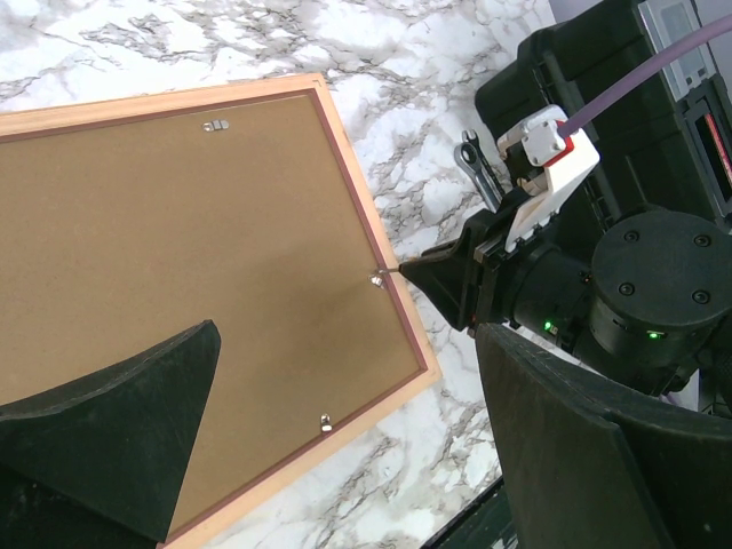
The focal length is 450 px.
<question>From the camera's point of view, how much farther is the point at (39, 93) than the point at (154, 526) in cm?</question>
<answer>Just about 22.3 cm.</answer>
<question>From the viewpoint of this shot, is the point at (379, 484) under 20 cm away? Reply YES or NO.</question>
<answer>NO</answer>
<question>The point at (228, 195) vs the point at (389, 365): is the first one nearer the camera? Reply YES or NO.</question>
<answer>YES</answer>
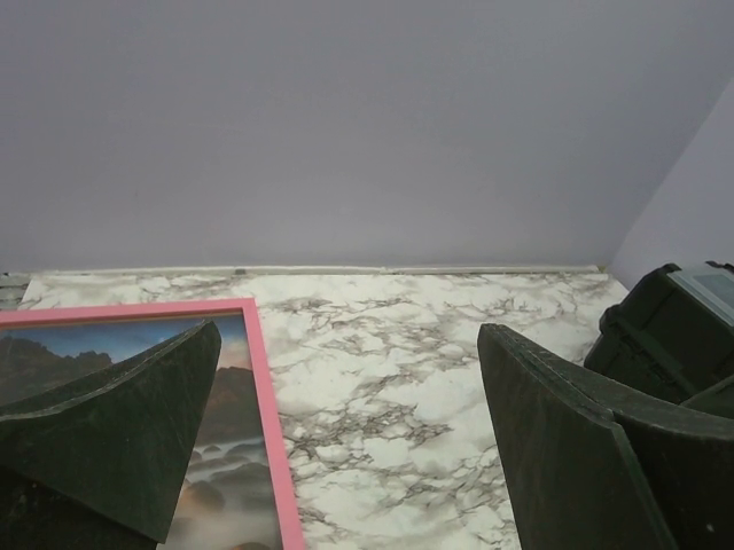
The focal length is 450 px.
<question>From the camera's point of view, how much farther is the point at (398, 261) than the point at (621, 432) in cm?</question>
<answer>Just about 79.4 cm.</answer>
<question>From the viewpoint of this shot, is the point at (623, 348) under 40 cm away? Reply YES or NO.</question>
<answer>NO</answer>
<question>The point at (168, 353) vs the point at (608, 203): is the first one nearer the camera? Reply YES or NO.</question>
<answer>YES</answer>
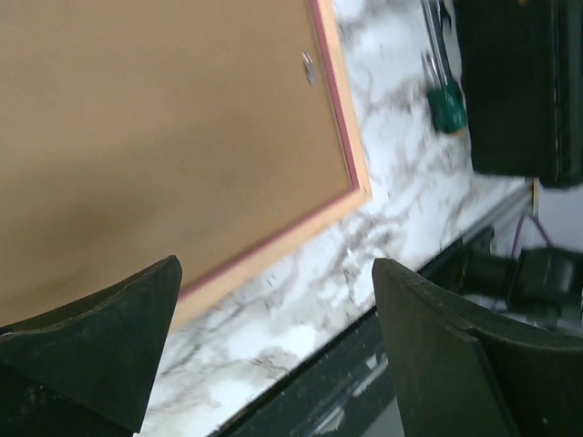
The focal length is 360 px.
<question>From the camera's point of view, how much farther is the point at (395, 218) than the point at (208, 340) in cm?</question>
<answer>Just about 14.0 cm.</answer>
<question>From the viewpoint of this shot, is the point at (143, 61) under 12 cm away? Reply YES or NO.</question>
<answer>NO</answer>
<question>The point at (25, 351) vs the point at (239, 328): is the first one nearer the camera? Reply YES or NO.</question>
<answer>YES</answer>
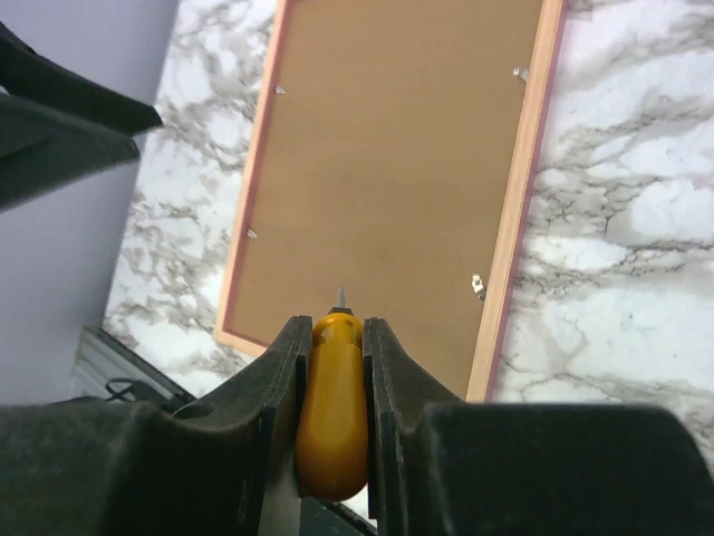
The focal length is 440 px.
<question>From the camera's point of view, how much farther is the point at (491, 296) than the point at (325, 487) in cm?</question>
<answer>Just about 26.5 cm.</answer>
<question>From the viewpoint of this shot, is the point at (453, 231) under 93 cm away? Reply YES or NO.</question>
<answer>YES</answer>
<question>The point at (289, 152) vs the point at (468, 128): is the first one nearer the camera? Reply YES or NO.</question>
<answer>NO</answer>
